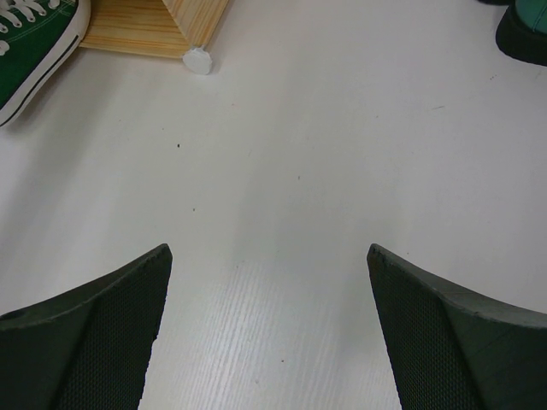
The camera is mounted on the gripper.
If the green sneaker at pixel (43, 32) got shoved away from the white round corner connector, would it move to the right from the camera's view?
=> No.
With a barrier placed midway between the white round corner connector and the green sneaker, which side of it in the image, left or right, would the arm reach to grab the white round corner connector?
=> Right.
